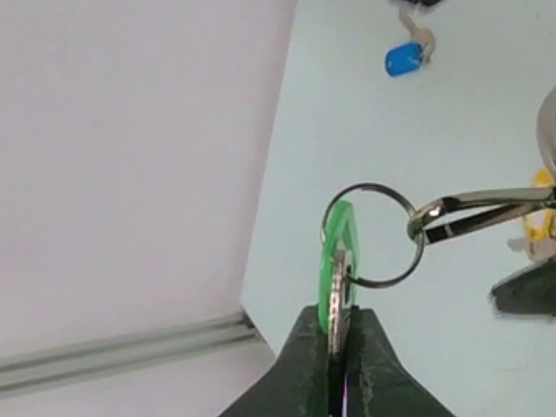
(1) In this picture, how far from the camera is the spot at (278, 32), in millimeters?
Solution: approx. 728 mm
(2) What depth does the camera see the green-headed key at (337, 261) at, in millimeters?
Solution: approx. 122 mm
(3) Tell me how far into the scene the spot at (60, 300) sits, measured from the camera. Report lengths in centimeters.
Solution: approx. 79.1 cm
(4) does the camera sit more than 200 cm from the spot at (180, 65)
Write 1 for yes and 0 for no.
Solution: 0
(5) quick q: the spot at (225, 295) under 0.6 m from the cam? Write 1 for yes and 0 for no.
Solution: 0
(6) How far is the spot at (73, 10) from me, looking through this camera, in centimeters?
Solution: approx. 63.2 cm
